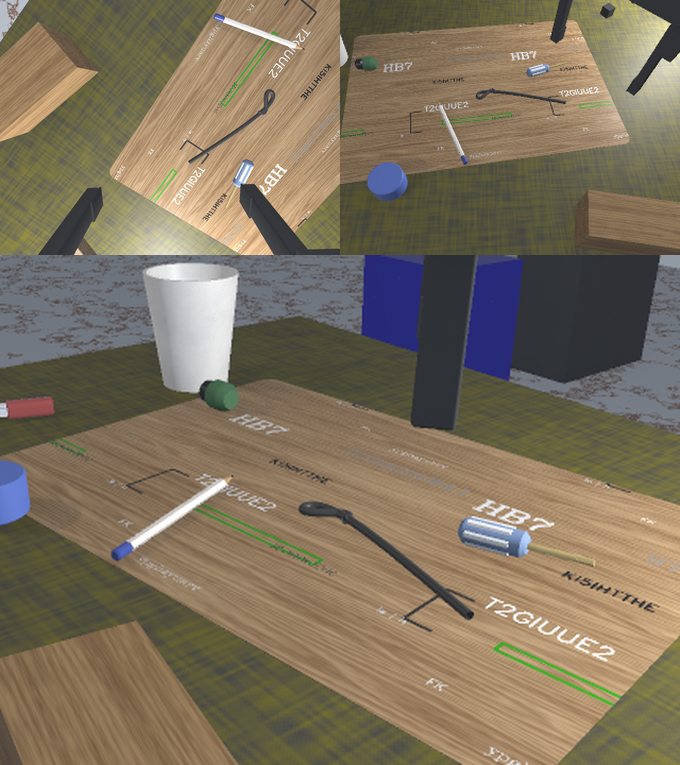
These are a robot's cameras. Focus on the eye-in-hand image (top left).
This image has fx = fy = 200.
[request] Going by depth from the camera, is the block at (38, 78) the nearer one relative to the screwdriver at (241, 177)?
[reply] Yes
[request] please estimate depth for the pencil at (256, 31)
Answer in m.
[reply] 0.258 m
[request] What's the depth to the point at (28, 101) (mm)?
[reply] 212 mm
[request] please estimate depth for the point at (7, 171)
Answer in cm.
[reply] 30.0 cm
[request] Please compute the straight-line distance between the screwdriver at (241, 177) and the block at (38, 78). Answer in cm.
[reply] 28.2 cm
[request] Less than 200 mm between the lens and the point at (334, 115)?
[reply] No
